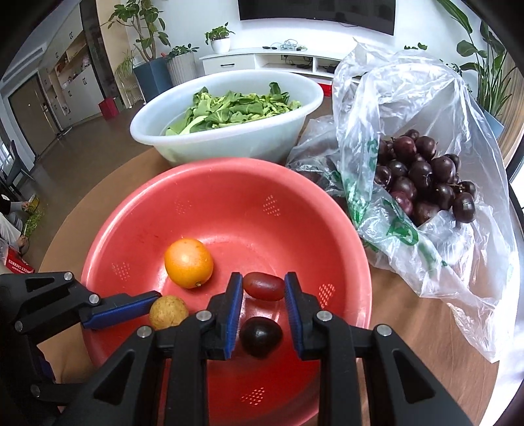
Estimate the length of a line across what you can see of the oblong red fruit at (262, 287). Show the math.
Actual size ≈ 1.8 cm
Opposite edges: (260, 300), (266, 273)
Size in the image = √((266 - 260)² + (300 - 273)²) = 28 px
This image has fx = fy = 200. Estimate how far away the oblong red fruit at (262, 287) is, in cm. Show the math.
Distance = focal length · actual size / size in the image = 200 · 1.8 / 28 = 12.9 cm
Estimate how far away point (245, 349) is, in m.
0.118
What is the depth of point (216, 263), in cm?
16.6
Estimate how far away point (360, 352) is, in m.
0.063
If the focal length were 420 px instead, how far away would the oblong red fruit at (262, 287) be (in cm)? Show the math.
Distance = focal length · actual size / size in the image = 420 · 1.8 / 28 = 27.0 cm
